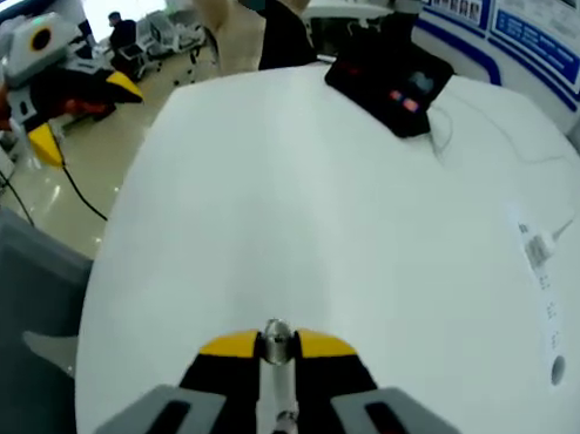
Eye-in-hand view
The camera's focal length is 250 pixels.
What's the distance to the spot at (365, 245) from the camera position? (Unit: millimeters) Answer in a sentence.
The range from the camera to the spot at (365, 245) is 242 millimeters.
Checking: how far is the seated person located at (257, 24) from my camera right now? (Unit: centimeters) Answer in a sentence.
The camera is separated from the seated person located at (257, 24) by 61.5 centimeters.
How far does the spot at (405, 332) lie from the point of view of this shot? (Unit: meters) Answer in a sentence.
The depth of the spot at (405, 332) is 0.188 meters.
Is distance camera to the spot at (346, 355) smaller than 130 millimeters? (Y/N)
Y.
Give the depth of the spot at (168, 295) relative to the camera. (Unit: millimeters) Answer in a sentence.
From where the picture was taken, the spot at (168, 295) is about 223 millimeters away.
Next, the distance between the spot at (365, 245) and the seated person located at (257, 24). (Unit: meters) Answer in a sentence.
The seated person located at (257, 24) lies at a distance from the spot at (365, 245) of about 0.775 meters.
